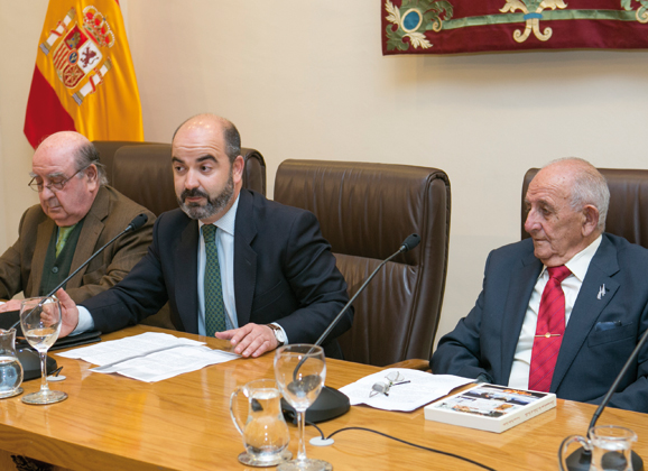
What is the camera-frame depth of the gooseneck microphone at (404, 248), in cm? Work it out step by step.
Edge pixels: (419, 235), (315, 343)
Actual size across the line of sight ≈ 40.2 cm
Size in the image = sqrt((419 - 315)^2 + (343 - 235)^2) = 150 px
Focal length ≈ 730 px
Distance from the camera = focal length * actual size / size in the image = 730 * 40.2 / 150 = 195.6 cm
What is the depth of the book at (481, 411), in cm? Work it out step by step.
Edge pixels: (424, 414), (556, 397)
Actual size across the line of sight ≈ 25.1 cm
Size in the image = sqrt((556 - 424)^2 + (414 - 397)^2) = 133 px
Distance from the camera = focal length * actual size / size in the image = 730 * 25.1 / 133 = 137.8 cm
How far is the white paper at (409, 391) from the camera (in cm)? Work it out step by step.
Edge pixels: (339, 389), (475, 379)
Actual size across the line of sight ≈ 28.9 cm
Size in the image = sqrt((475 - 339)^2 + (389 - 379)^2) = 136 px
Distance from the camera = focal length * actual size / size in the image = 730 * 28.9 / 136 = 155.1 cm
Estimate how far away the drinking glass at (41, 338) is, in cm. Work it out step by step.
Edge pixels: (41, 297), (45, 404)
Actual size across the line of sight ≈ 23.1 cm
Size in the image = sqrt((45 - 41)^2 + (404 - 297)^2) = 107 px
Distance from the camera = focal length * actual size / size in the image = 730 * 23.1 / 107 = 157.6 cm
